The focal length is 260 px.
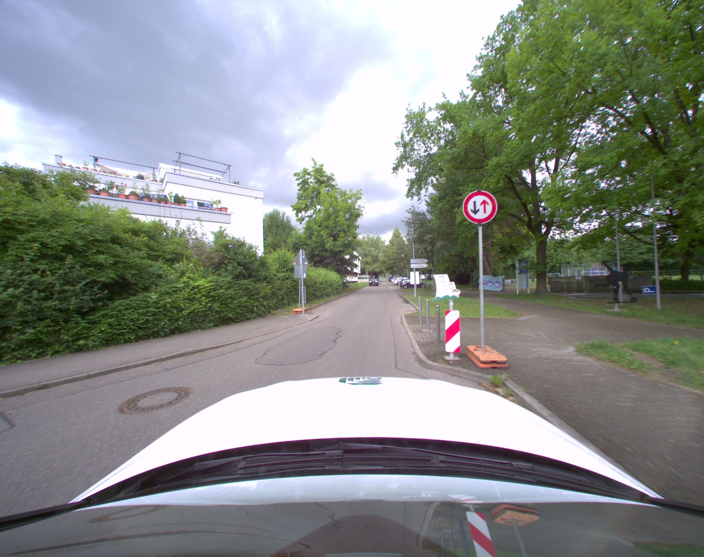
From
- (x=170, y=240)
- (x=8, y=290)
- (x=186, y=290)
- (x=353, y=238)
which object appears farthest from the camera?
(x=353, y=238)

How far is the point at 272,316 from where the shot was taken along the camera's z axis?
11.5 metres

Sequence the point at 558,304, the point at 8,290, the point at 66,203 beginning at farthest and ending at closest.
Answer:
the point at 558,304 → the point at 66,203 → the point at 8,290

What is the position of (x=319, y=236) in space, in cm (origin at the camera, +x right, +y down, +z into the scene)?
(-399, -427, 2810)

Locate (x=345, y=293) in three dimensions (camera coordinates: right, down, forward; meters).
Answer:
(-1.20, 1.75, 27.76)

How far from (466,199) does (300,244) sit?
26.9m

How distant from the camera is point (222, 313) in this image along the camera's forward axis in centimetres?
900

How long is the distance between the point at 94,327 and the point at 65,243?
212 cm

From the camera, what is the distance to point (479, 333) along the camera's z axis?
7.33 metres

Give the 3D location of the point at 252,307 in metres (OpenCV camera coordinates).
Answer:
(-4.19, 1.22, 10.57)

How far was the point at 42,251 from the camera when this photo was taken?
5.32m

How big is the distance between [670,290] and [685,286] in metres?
1.20

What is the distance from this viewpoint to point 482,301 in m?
17.1

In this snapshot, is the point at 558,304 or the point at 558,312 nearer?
the point at 558,312

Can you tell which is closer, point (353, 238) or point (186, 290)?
point (186, 290)

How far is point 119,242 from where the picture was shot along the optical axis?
6863mm

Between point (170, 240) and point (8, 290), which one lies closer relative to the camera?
point (8, 290)

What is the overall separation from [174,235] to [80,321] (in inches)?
191

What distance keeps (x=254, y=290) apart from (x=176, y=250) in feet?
10.1

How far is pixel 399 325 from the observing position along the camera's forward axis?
903cm

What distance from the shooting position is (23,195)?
5.89 m

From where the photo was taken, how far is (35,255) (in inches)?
201

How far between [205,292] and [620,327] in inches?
532
